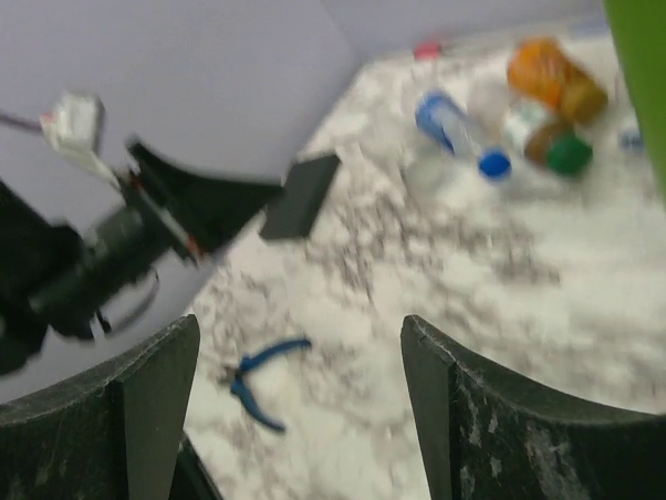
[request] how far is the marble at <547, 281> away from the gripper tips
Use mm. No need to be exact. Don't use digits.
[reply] three hundred twenty-nine millimetres
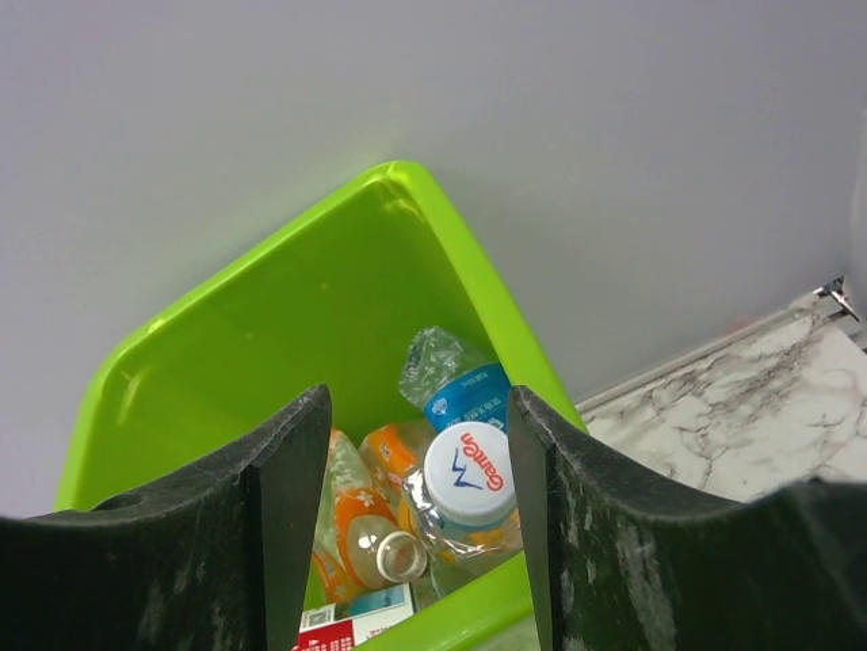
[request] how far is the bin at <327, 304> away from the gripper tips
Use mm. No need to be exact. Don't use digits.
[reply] two hundred eighty-one millimetres
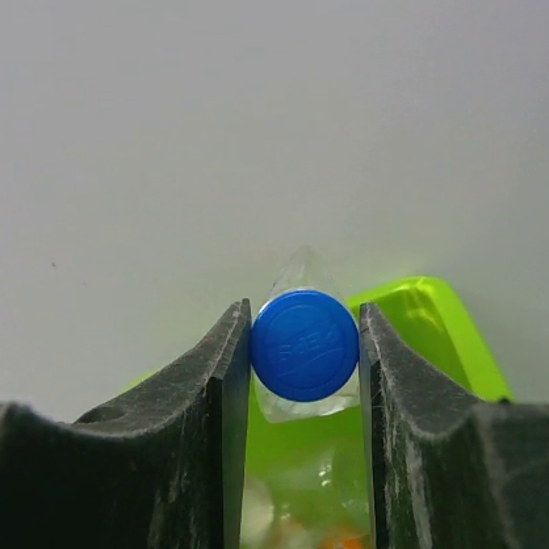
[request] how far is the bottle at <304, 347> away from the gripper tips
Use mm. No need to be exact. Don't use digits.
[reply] fourteen millimetres
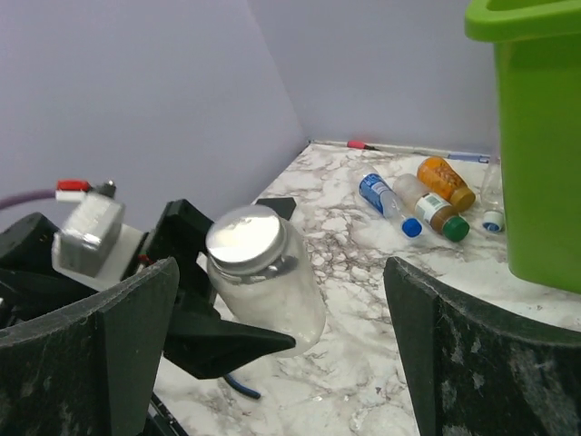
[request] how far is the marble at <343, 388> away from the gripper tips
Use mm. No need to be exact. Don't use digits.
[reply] four hundred nineteen millimetres
